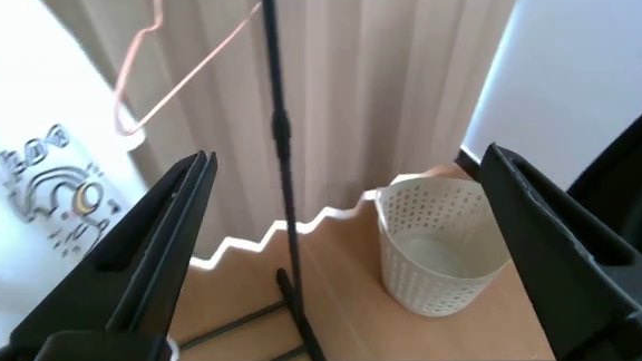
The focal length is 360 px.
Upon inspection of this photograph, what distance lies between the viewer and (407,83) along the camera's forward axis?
1185 millimetres

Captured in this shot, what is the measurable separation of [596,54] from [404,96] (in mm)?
597

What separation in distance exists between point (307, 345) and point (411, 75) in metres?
0.932

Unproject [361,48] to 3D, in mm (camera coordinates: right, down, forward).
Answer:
(117, -379, 1038)

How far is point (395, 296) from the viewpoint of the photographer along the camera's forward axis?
50.20 inches

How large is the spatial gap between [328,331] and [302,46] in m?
0.898

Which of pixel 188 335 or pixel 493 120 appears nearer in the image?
pixel 188 335

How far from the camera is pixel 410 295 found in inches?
46.23

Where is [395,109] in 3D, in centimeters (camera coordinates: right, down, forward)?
(25.4, -24.3, 124.5)

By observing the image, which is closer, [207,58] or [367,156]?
[207,58]

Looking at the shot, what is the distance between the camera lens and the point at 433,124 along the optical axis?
1377 millimetres

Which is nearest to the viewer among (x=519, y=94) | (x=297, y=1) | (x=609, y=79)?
(x=297, y=1)

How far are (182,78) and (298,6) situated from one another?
1.098 ft

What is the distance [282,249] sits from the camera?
1432mm

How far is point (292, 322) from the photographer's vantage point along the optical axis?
123.1 centimetres

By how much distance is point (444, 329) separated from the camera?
121.7 cm

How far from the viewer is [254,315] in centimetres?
123.2

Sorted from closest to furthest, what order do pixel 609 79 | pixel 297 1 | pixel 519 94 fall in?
pixel 297 1 → pixel 609 79 → pixel 519 94

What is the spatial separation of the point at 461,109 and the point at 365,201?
0.533 metres

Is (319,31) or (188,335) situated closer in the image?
(319,31)

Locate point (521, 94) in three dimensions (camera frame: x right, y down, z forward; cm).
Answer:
(78.6, -34.0, 141.8)

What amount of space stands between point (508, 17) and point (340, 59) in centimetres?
60.5

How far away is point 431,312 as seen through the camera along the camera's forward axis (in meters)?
1.187
